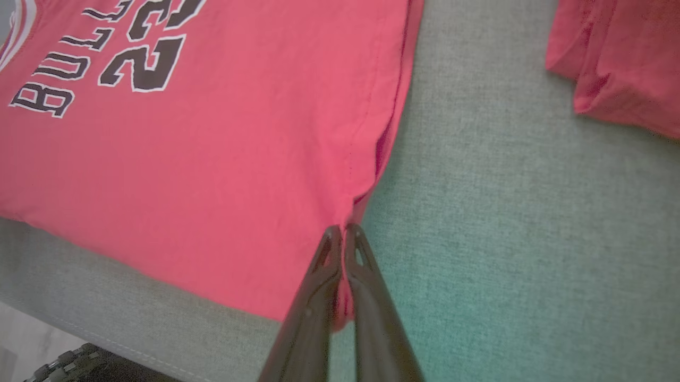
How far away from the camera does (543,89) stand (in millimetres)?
124

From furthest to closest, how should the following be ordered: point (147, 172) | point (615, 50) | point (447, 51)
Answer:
point (147, 172), point (447, 51), point (615, 50)

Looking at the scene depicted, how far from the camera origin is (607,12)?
9.7cm

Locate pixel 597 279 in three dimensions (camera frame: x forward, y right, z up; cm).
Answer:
(10.9, 11.1, -2.9)

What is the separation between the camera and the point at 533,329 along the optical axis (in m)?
0.114

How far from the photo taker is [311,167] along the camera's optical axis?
0.135 meters

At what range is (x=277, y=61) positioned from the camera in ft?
0.497

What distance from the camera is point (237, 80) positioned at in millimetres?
154

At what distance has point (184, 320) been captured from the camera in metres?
0.160

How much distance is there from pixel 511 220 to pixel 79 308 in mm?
291

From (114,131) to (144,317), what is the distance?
126 mm

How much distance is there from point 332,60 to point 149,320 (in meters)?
0.198

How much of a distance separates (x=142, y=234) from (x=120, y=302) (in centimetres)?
5.8

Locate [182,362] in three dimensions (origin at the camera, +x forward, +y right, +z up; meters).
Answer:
(0.163, -0.100, -0.096)

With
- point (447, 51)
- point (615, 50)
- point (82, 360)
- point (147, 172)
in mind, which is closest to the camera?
point (615, 50)

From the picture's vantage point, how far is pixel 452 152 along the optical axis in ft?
0.424

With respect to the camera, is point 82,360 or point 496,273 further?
point 82,360

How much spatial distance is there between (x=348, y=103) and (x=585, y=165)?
115 millimetres

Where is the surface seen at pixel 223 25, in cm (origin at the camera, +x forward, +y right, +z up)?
(16.5, -7.5, 12.1)

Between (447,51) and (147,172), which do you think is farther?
(147,172)

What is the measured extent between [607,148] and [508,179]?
4.6 cm

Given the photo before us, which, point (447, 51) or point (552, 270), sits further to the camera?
point (447, 51)

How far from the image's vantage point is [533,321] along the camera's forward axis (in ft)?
0.374
